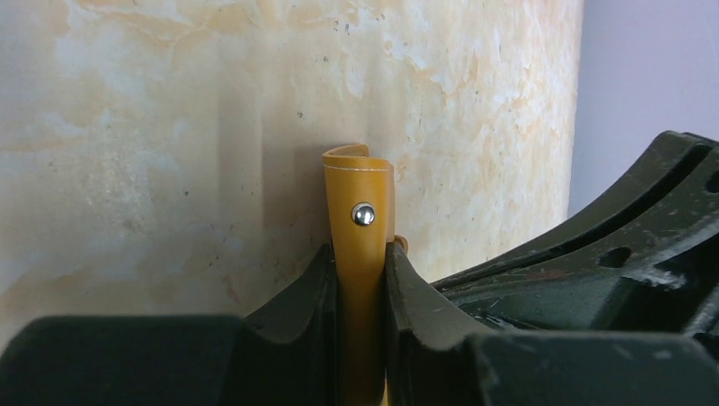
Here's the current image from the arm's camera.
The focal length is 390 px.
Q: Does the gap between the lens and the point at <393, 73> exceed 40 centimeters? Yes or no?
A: No
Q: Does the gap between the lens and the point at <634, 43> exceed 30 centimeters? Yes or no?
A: Yes
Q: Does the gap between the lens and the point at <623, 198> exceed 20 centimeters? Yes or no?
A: No
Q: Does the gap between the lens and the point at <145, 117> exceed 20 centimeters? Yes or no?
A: No
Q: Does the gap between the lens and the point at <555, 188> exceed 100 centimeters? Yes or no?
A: No
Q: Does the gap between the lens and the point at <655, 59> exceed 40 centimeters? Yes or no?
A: Yes
